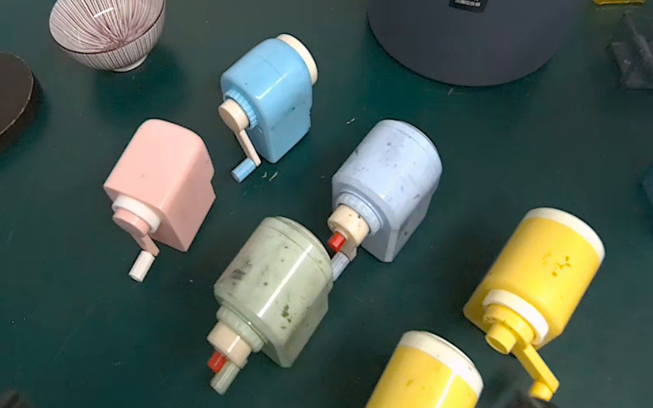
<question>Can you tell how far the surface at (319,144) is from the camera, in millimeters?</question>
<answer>I'd estimate 437 mm.</answer>
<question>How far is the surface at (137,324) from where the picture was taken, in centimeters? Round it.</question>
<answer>The surface at (137,324) sits about 36 cm away.</answer>
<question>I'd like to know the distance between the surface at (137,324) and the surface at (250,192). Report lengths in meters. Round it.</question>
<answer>Close to 0.13 m.</answer>
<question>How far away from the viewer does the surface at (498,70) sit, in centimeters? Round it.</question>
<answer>44 cm, roughly.</answer>
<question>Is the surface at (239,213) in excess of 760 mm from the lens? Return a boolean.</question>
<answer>false</answer>
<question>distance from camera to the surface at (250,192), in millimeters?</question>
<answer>It's 415 mm away.</answer>
